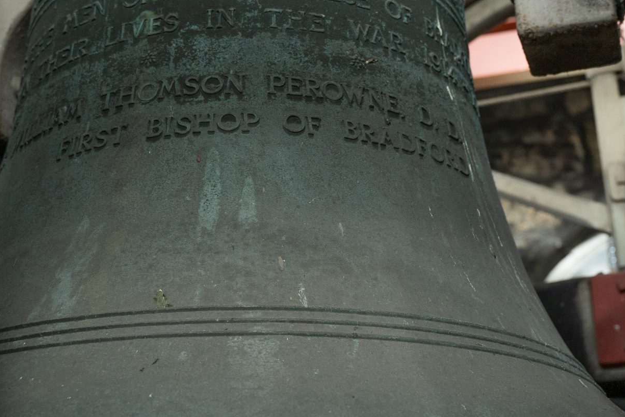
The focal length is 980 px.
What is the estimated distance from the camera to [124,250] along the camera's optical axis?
1.00 metres

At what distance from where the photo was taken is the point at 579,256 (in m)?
6.46

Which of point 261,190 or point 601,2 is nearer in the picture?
point 261,190

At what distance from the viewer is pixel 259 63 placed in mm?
1116

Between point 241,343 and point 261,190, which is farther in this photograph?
point 261,190

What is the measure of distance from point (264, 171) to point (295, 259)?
0.12 metres

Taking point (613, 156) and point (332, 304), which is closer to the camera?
point (332, 304)

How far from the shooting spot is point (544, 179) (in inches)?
251

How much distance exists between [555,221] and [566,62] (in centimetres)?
440

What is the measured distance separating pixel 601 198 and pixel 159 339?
5.64 meters

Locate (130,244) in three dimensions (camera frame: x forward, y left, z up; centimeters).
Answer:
(100, 18, -4)

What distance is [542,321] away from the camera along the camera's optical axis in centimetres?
113

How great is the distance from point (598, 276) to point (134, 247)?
212 cm

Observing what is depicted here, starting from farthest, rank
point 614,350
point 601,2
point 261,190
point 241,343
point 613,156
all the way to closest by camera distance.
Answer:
1. point 613,156
2. point 614,350
3. point 601,2
4. point 261,190
5. point 241,343

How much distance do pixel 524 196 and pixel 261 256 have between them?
13.2 ft

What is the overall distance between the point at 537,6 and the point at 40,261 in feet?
4.04

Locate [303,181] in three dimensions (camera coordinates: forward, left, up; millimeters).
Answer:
(1053, 9, 30)

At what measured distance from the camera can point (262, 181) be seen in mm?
1041

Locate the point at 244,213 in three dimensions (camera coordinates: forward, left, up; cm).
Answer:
(102, 7, -1)

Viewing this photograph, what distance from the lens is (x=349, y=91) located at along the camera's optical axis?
113 centimetres

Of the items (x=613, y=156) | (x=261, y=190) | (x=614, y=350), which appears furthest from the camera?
(x=613, y=156)

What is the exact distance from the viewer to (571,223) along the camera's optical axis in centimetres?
616

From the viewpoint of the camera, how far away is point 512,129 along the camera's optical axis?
6.50m
